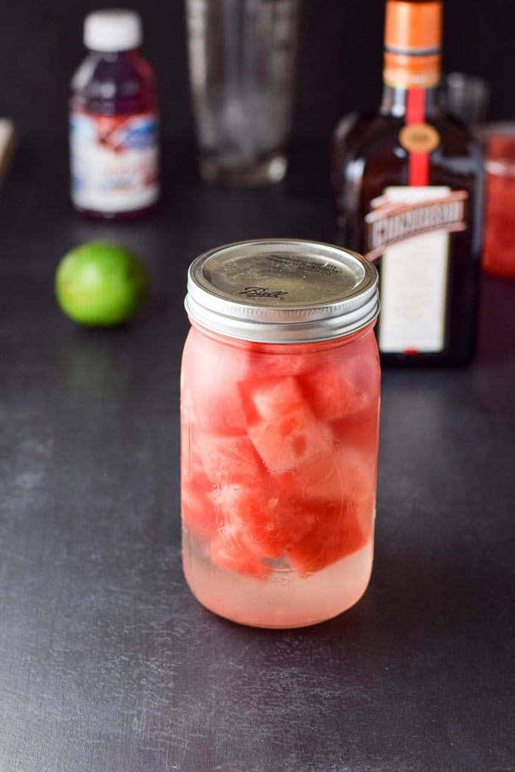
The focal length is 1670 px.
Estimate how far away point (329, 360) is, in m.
0.76
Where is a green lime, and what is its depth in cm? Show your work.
Location: (101, 284)
Edges: (55, 284), (148, 283)
Size in pixels = √((148 − 55)² + (284 − 283)²) = 93 px
Real size ≈ 6.1 cm
Distance from the camera = focal length × real size / size in pixels = 1670 × 6.1 / 93 = 109.5 cm
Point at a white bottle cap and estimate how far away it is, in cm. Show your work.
Location: (113, 30)
Edges: (84, 31), (142, 29)
Size in pixels = √((142 − 84)² + (31 − 29)²) = 58 px
Real size ≈ 4.5 cm
Distance from the camera = focal length × real size / size in pixels = 1670 × 4.5 / 58 = 129.6 cm
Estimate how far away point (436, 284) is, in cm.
106.0
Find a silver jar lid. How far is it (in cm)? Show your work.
Location: (282, 291)
Edges: (188, 289), (378, 292)
Size in pixels = √((378 − 188)² + (292 − 289)²) = 190 px
Real size ≈ 8.7 cm
Distance from the camera = focal length × real size / size in pixels = 1670 × 8.7 / 190 = 76.5 cm
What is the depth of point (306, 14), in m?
1.50
